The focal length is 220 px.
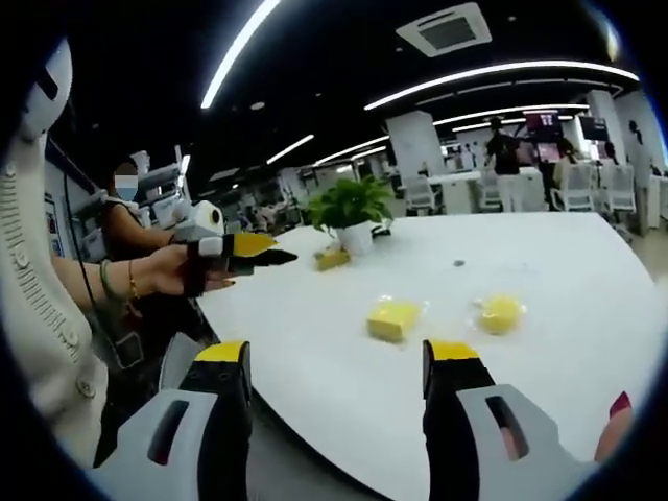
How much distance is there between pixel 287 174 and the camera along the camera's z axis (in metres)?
5.443

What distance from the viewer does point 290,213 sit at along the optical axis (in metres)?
5.650

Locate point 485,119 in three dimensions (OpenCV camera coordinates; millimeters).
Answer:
(3993, -3390, 4137)

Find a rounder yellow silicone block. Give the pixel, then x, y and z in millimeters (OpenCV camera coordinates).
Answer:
(500, 312), at (295, 118, 302)

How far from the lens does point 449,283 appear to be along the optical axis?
1.700 feet

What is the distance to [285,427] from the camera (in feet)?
0.850

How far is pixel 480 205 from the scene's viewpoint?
9.069 feet

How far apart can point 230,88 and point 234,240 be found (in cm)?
334.0

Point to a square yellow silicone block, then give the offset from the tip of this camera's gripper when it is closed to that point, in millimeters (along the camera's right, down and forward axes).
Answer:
[394, 317], offset (102, 84, 278)

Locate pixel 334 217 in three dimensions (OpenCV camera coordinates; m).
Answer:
(-0.005, -0.116, 0.880)

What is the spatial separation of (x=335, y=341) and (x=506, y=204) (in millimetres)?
2869

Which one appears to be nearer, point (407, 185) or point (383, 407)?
point (383, 407)

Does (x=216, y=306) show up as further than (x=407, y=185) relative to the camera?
No

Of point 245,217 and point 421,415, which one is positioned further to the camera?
point 245,217

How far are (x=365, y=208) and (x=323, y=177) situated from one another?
489.1 centimetres

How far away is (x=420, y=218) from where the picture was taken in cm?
122.4

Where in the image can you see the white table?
[585, 271]

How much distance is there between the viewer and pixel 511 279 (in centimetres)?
42.1

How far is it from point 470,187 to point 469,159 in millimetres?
2469

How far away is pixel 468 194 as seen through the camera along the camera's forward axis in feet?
8.907
